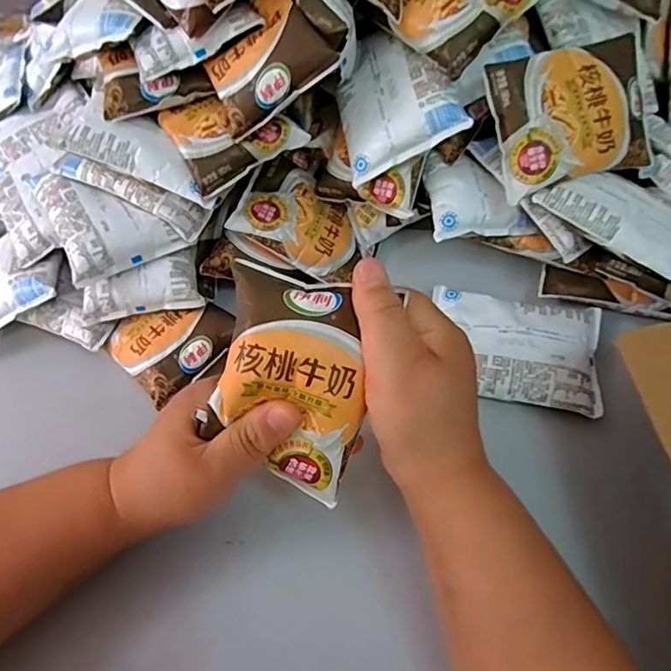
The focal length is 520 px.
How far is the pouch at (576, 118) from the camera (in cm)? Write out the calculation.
Edges: (497, 134), (644, 103)
Physical size ≈ 11.2 cm
Size in pixels = √((644 − 497)² + (134 − 103)²) = 150 px
Depth = focal length × physical size ÷ size in pixels = 520 × 11.2 ÷ 150 = 38.8 cm
